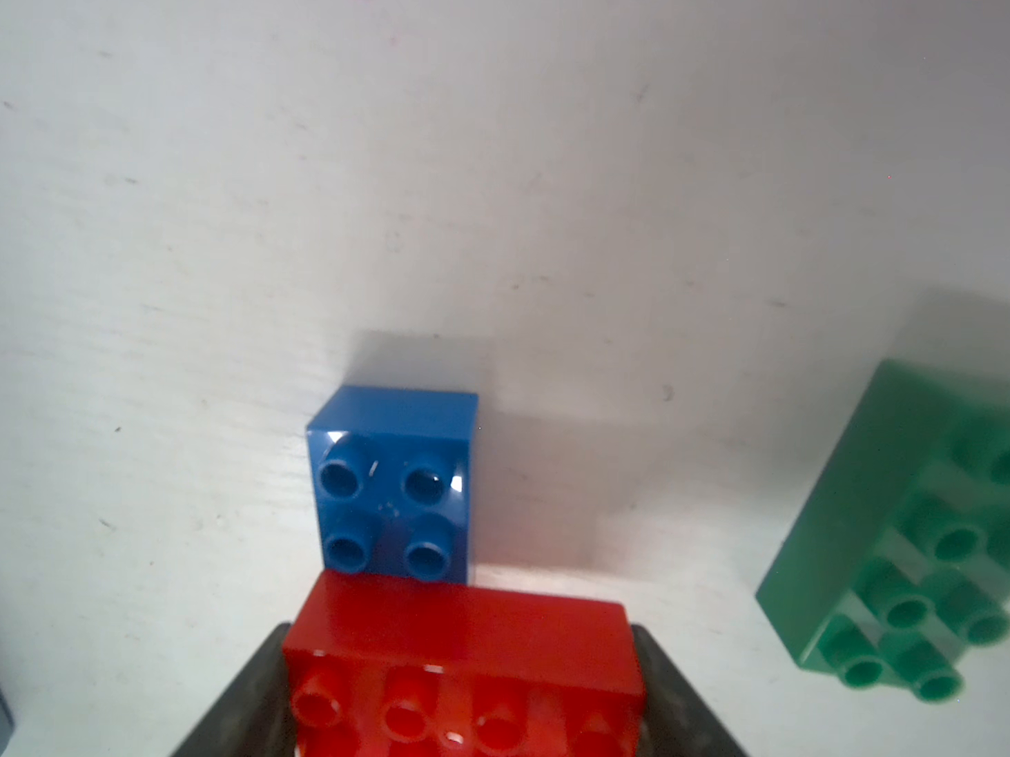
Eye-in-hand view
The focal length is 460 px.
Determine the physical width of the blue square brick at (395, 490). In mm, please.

29 mm wide.

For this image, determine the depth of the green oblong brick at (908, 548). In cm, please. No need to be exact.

9 cm or so.

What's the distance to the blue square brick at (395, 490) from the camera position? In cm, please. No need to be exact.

The blue square brick at (395, 490) sits about 9 cm away.

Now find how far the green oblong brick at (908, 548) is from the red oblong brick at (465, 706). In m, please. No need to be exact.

Estimated: 0.09 m.

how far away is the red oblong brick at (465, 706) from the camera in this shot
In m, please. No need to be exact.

Maybe 0.08 m.

